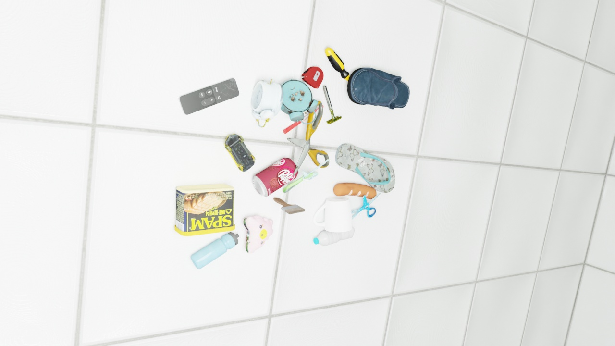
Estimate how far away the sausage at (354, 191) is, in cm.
133.1
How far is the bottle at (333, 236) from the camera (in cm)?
131.5
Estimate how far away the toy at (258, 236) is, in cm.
116.0
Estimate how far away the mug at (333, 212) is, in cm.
128.4
